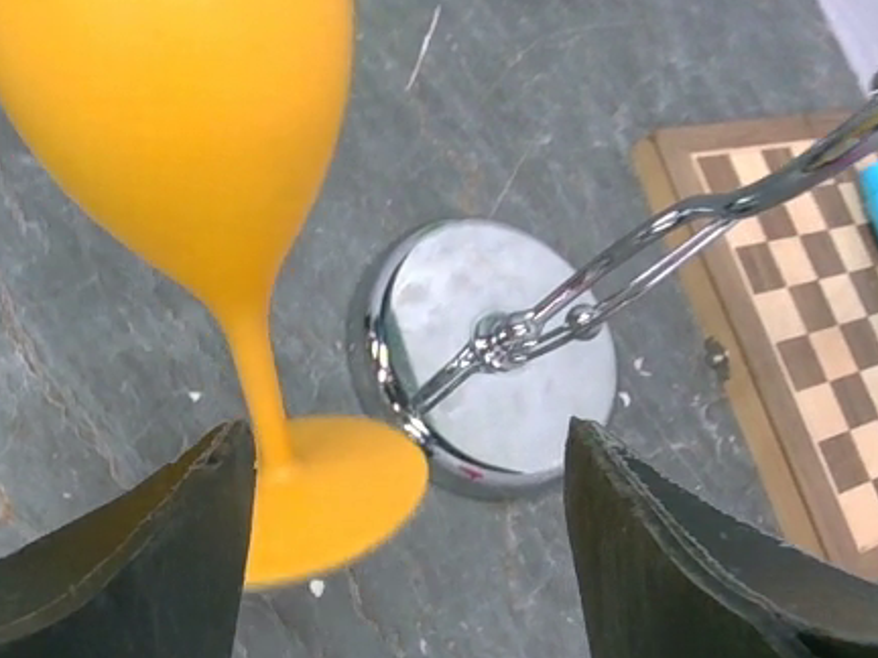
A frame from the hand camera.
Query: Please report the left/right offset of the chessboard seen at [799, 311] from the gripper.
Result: 23 centimetres to the right.
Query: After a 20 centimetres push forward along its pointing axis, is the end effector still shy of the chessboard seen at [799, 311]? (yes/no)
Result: Yes.
